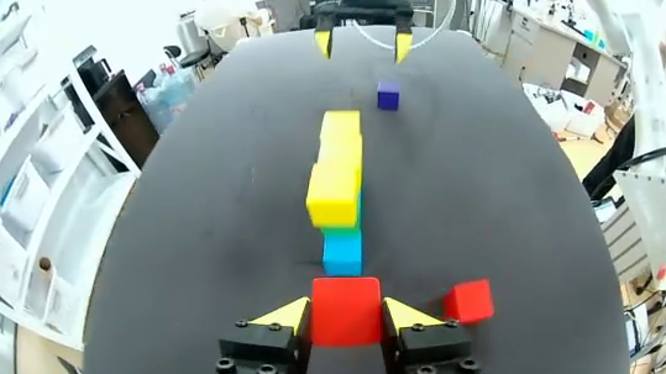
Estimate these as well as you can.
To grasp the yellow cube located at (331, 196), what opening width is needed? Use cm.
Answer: 3.2 centimeters
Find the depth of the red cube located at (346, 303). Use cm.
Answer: Around 10.6 centimeters.
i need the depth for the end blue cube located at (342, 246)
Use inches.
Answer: About 8.2 inches from the camera.
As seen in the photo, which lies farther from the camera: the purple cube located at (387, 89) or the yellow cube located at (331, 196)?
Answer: I'd go with the purple cube.
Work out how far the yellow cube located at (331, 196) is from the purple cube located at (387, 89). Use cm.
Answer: Roughly 24.4 centimeters.
